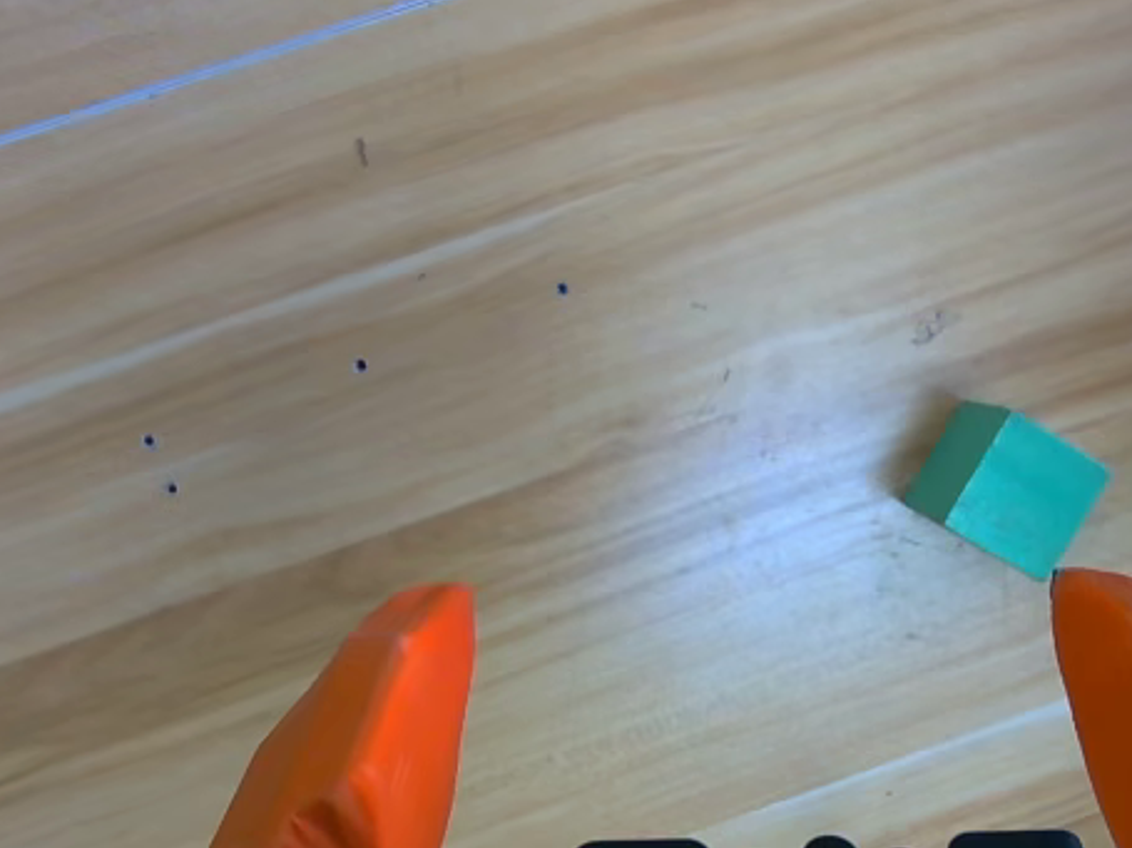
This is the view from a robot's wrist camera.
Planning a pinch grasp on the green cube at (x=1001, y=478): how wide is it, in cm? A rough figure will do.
~5cm
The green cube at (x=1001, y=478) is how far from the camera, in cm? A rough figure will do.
~30cm
